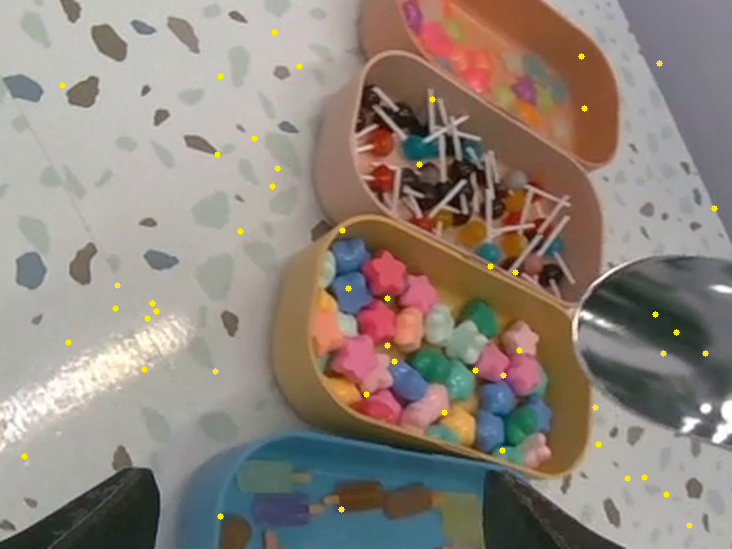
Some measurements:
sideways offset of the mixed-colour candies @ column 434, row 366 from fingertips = 48 mm right
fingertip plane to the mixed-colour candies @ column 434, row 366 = 177 mm
